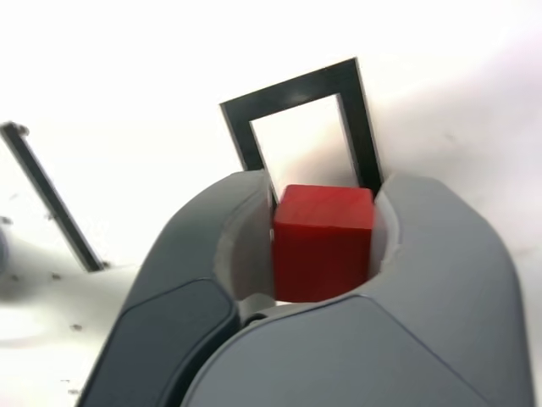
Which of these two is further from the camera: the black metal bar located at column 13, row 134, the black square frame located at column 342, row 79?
the black metal bar
